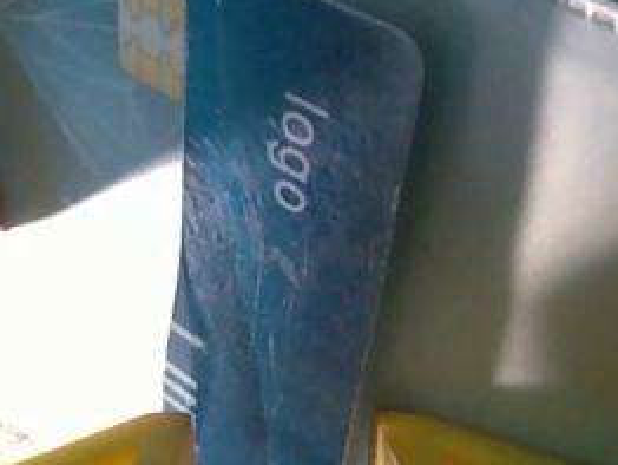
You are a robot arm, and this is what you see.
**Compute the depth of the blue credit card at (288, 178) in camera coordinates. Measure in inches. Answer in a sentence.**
Its depth is about 3.1 inches.

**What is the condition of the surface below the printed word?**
The surface is marked with numerous pale scratches and scuffs.

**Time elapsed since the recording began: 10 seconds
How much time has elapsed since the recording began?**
10 seconds

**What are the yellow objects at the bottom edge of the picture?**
Gripper fingers

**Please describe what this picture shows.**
The picture shows a scratched blue card bearing the word "logo" overlapping another item with a gold chip, with yellow gripper fingers visible at the bottom edge.

